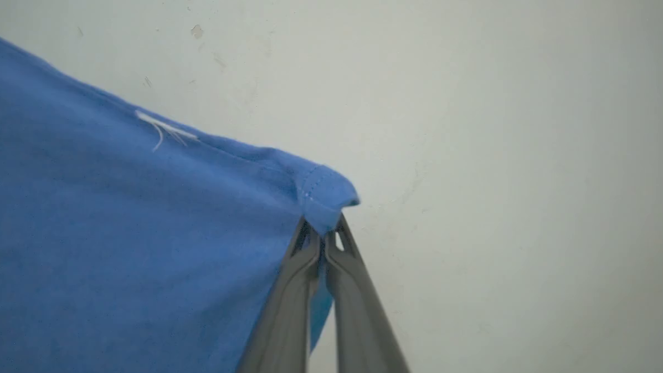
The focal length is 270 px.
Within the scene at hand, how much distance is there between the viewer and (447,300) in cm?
39.4

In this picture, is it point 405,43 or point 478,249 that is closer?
point 405,43

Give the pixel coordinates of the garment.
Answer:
(109,231)

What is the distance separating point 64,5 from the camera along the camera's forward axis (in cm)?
33.4

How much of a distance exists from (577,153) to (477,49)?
7.04 inches

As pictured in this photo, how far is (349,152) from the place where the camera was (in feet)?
1.16

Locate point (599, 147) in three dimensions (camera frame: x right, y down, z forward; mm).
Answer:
(326, -48, 326)

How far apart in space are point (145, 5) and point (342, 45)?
26.0cm

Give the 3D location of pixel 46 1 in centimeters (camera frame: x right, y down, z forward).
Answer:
(-39.3, -25.5, 33.4)

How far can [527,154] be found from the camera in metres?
0.34

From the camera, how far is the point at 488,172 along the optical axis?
34.5cm

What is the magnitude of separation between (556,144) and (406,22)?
0.23 metres

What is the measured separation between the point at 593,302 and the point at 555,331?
6.5 centimetres

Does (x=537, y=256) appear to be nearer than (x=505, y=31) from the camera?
No

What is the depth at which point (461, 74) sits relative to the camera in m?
0.32

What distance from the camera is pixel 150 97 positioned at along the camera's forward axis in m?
0.36

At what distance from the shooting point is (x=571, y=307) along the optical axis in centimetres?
37.9
